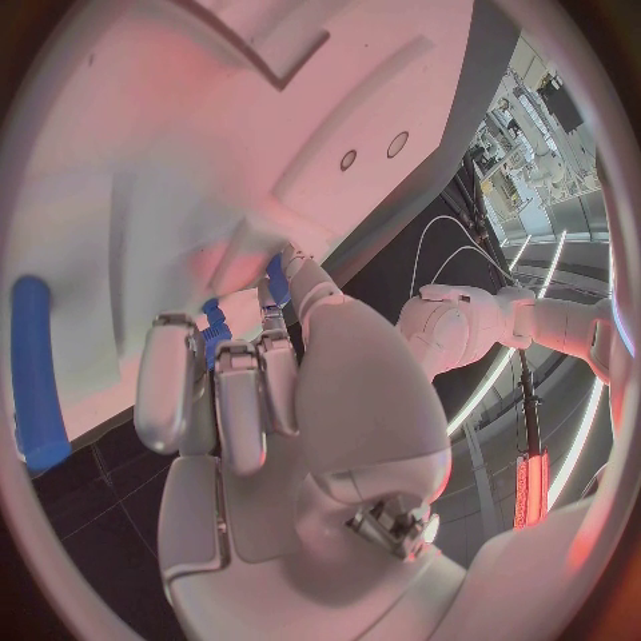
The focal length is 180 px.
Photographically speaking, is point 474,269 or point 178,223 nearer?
point 178,223

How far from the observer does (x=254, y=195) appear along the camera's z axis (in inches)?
3.12

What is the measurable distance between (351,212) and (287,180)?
0.10 metres

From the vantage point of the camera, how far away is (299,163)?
0.08 meters

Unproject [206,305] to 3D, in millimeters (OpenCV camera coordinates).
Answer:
(-83, -9, 124)

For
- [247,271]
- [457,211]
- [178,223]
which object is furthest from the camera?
[457,211]

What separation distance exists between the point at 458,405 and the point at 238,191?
1.39 metres

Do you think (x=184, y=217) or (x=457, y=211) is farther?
(x=457, y=211)

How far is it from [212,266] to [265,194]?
47 mm

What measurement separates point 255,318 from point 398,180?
0.753 feet

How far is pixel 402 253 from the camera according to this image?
0.55 meters

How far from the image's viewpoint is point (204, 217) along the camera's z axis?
0.07 meters

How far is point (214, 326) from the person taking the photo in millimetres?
126

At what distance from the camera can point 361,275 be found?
606mm

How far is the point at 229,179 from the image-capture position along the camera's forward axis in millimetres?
62

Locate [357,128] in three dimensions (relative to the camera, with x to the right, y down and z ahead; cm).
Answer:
(2.2, -7.9, 7.1)

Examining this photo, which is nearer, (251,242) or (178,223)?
(178,223)

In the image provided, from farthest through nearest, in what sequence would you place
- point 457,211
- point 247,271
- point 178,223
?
1. point 457,211
2. point 247,271
3. point 178,223

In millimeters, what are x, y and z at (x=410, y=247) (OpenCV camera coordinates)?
(328, -196, 543)

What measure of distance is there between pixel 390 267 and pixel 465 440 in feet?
10.67

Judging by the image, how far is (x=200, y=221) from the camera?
6.8 cm

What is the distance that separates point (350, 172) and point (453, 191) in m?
0.69

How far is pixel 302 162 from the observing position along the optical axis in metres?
0.08
